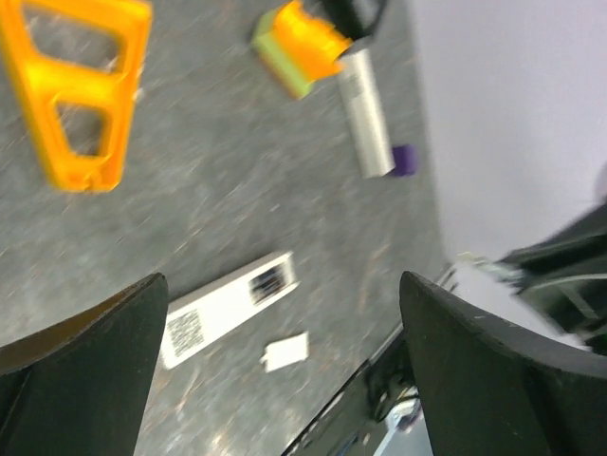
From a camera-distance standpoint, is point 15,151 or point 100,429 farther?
point 15,151

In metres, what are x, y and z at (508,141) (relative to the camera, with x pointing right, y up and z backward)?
(0.348, 0.148, -0.708)

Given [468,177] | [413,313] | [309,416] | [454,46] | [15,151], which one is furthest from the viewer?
[468,177]

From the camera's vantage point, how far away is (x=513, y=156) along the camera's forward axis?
71.1 centimetres

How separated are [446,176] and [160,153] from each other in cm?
61.4

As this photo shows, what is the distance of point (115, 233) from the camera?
0.258 metres

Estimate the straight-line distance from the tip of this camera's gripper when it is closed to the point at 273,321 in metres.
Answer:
0.243

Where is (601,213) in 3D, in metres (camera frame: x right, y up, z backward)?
(0.204, 0.010, -0.287)

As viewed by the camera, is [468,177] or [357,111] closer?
[357,111]

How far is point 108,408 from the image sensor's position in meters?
0.096

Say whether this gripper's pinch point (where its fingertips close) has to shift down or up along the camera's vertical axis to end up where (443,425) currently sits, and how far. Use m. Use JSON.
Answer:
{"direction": "down", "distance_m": 0.033}

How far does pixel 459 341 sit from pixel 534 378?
0.094ft

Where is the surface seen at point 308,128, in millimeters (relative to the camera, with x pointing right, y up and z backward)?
(5, 106, -442)

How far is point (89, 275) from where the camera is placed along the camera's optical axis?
0.799 ft

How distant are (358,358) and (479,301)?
1.406 feet

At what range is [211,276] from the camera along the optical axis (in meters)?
0.323

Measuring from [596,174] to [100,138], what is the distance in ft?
2.336

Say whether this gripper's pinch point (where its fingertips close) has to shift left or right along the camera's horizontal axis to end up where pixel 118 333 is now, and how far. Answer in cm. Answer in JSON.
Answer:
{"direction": "left", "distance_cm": 3.9}

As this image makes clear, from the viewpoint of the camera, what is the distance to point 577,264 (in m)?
0.269

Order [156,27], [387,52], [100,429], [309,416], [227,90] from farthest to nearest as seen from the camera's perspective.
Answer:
[387,52]
[309,416]
[227,90]
[156,27]
[100,429]

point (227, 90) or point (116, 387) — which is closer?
point (116, 387)

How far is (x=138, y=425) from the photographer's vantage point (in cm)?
11.7

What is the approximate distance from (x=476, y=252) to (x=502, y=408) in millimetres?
764

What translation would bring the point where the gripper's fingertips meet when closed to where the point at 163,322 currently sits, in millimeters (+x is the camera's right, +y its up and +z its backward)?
(-41, -14, 9)

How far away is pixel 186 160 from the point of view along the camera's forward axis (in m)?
0.307

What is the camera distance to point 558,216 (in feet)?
2.292

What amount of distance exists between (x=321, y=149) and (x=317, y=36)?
0.127 meters
